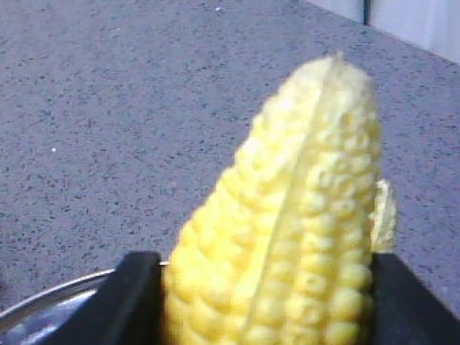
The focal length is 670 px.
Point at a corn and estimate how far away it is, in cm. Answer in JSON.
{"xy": [262, 340], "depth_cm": 10.4}
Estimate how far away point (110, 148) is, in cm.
54.2
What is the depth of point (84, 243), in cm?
47.7
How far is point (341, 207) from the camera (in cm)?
11.0
